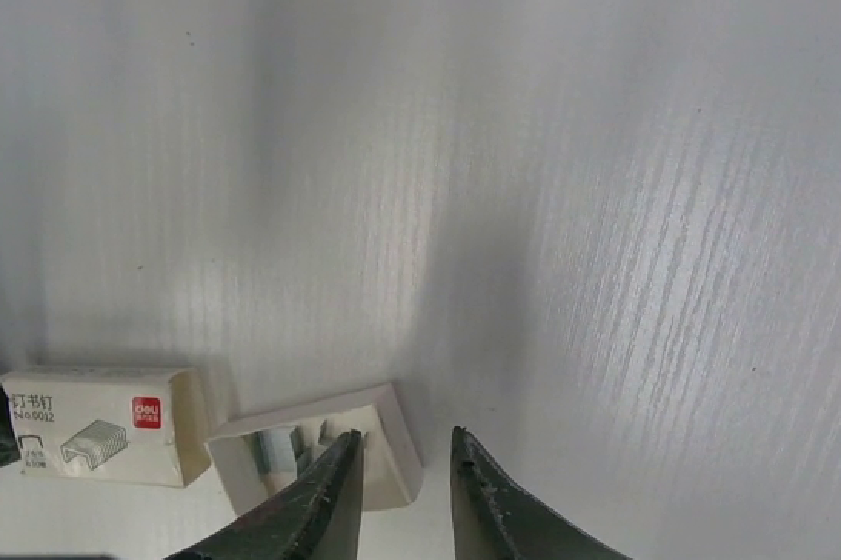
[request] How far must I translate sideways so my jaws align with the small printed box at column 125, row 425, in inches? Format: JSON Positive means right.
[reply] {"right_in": -3.0}
